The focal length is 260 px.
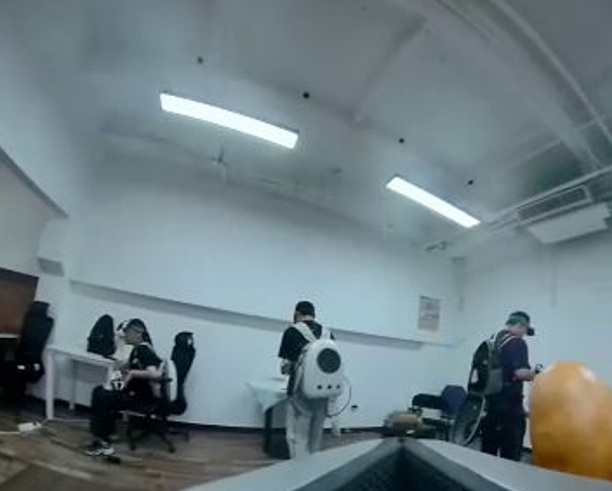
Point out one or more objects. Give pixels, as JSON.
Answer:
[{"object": "food", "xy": [581, 420]}]

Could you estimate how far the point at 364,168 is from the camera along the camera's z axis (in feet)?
11.639

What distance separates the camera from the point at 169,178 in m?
3.914

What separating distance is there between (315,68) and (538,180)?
3.004 meters

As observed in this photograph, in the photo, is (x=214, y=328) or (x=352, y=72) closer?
(x=352, y=72)

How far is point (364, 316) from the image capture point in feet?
12.703

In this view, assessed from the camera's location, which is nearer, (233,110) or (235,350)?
(233,110)

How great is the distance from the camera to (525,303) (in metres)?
2.948

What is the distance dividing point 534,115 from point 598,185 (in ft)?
3.893

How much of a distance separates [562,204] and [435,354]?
3.179 meters

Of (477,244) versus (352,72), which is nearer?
(352,72)

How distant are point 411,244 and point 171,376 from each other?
4059 mm

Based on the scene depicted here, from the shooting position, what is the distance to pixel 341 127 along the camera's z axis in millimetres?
3085

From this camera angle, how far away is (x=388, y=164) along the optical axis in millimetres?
3386

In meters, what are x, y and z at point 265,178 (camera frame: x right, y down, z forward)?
(-0.580, -0.928, 3.872)

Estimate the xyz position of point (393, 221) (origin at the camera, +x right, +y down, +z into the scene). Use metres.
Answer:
(1.443, -0.435, 4.328)

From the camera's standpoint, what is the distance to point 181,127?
348.6 cm

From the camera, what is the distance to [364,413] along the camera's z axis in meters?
3.394
